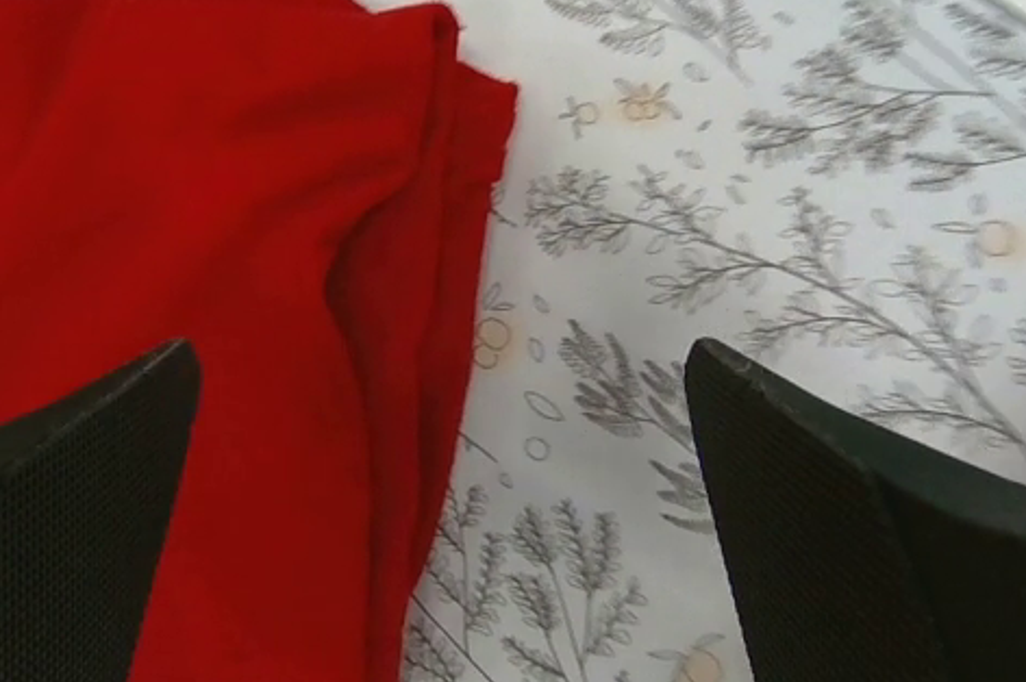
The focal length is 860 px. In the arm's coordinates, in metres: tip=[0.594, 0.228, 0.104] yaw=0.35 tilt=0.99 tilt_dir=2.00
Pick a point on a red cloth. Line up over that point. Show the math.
Red cloth: pixel (16, 190)
Where the gripper would land: (477, 354)
Offset right in the image ≈ -0.121 m
Offset up in the image ≈ 0.043 m
Image right, in the arm's axes = (cos(yaw), sin(yaw)) = (cos(0.35), sin(0.35)) = (0.939, 0.343)
Image up, in the arm's axes = (-sin(yaw), cos(yaw)) = (-0.343, 0.939)
Move = offset right * image right + offset up * image up = -0.121 * (0.939, 0.343) + 0.043 * (-0.343, 0.939) = (-0.128, -0.001) m
Goal = tip + move = (0.594, 0.228) + (-0.128, -0.001) = (0.466, 0.227) m
Length of the move = sqrt((-0.128)^2 + (-0.001)^2) = 0.128 m
Already lined up (within 0.02 m)? 0.128 >= 0.02, so no
